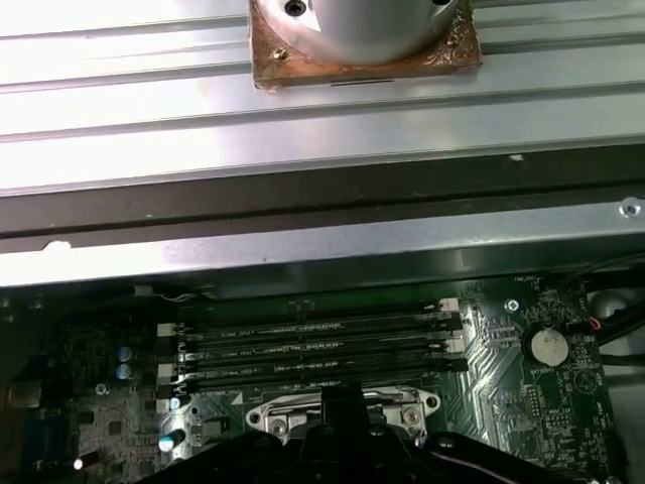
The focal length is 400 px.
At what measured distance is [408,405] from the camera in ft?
0.682

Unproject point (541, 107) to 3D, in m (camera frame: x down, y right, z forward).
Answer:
(-0.095, 0.151, 0.271)

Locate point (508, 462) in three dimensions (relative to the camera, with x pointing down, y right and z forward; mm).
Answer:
(53, 46, 97)

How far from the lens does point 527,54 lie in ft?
0.916

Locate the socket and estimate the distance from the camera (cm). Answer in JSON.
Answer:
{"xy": [267, 413], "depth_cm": 20.9}

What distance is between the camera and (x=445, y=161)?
8.1 cm

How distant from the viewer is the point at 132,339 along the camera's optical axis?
22.1 centimetres

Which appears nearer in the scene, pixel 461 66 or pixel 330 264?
pixel 330 264

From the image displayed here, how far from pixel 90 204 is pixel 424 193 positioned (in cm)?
6.7

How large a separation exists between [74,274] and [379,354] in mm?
168

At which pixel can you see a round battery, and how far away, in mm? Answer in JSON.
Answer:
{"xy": [549, 346], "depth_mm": 212}

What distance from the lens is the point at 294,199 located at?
0.080 meters

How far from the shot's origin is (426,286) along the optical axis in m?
0.224

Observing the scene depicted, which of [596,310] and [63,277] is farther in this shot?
[596,310]

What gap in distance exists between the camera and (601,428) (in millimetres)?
209

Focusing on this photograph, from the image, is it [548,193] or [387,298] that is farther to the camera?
[387,298]

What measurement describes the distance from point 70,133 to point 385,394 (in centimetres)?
26.3

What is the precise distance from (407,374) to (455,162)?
160 mm

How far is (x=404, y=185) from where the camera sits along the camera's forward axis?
80 millimetres
